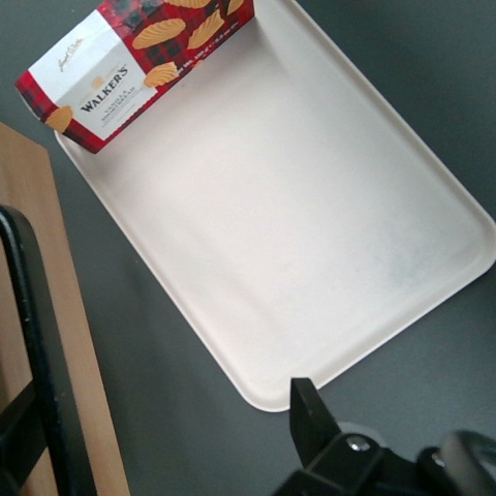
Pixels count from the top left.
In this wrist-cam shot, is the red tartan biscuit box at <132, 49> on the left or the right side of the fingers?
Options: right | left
left

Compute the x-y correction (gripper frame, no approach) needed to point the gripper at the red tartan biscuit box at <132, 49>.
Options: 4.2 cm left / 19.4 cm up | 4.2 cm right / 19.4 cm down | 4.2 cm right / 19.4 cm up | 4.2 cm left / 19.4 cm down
4.2 cm left / 19.4 cm up

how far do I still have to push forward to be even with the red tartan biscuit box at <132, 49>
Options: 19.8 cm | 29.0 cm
19.8 cm

